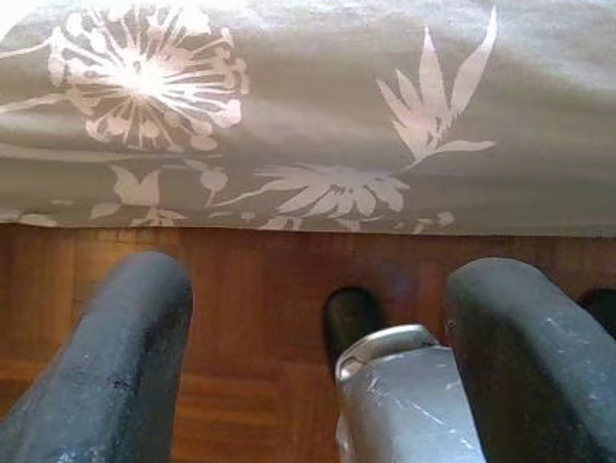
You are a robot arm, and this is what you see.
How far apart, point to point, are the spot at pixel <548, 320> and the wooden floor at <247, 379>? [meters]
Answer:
roughly 0.642m
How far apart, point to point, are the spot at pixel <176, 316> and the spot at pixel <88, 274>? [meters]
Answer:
roughly 0.649m
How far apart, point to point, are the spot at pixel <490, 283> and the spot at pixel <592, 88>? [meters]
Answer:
roughly 0.194m
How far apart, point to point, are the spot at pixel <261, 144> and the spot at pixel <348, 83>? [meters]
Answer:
roughly 0.053m
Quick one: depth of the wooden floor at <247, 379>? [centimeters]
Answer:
roughly 68.6cm
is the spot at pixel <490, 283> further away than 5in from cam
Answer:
no
